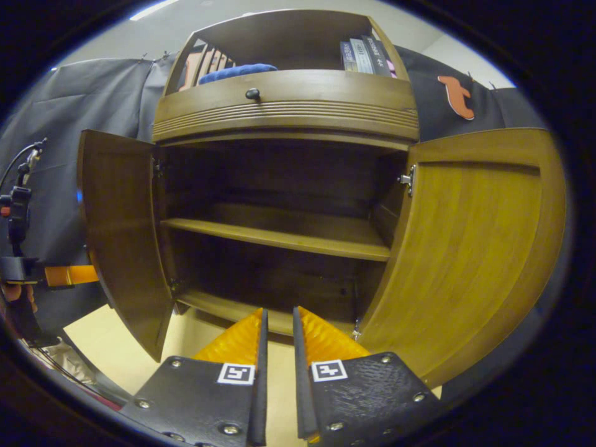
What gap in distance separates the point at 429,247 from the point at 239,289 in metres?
0.45

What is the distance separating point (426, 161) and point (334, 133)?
120 mm

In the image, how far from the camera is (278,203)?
50.7cm

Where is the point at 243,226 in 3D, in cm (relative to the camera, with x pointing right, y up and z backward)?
(-9.7, -0.6, -34.9)

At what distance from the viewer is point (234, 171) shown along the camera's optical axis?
51.1 cm

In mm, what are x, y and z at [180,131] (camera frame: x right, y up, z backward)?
(-200, 186, -274)

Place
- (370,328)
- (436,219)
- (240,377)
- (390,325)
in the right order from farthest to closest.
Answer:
1. (370,328)
2. (390,325)
3. (436,219)
4. (240,377)

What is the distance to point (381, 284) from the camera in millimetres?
278

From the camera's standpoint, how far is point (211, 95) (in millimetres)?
253

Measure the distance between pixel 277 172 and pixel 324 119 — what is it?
0.910ft

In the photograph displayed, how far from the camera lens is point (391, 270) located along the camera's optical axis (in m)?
0.25

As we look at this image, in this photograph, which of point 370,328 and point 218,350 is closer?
point 218,350

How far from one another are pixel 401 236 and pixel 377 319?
0.475 ft

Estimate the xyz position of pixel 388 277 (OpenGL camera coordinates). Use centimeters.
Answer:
(12.9, -8.5, -25.3)

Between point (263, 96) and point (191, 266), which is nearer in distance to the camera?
point (263, 96)

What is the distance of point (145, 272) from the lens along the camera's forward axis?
10.32 inches

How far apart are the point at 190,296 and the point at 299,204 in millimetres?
372

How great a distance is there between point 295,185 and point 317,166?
0.07 m

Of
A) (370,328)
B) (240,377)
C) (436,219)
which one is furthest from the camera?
(370,328)

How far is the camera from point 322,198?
1.575 feet

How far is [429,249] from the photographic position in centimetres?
16.3

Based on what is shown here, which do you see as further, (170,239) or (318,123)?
(170,239)

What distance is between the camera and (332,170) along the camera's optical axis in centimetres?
45.8
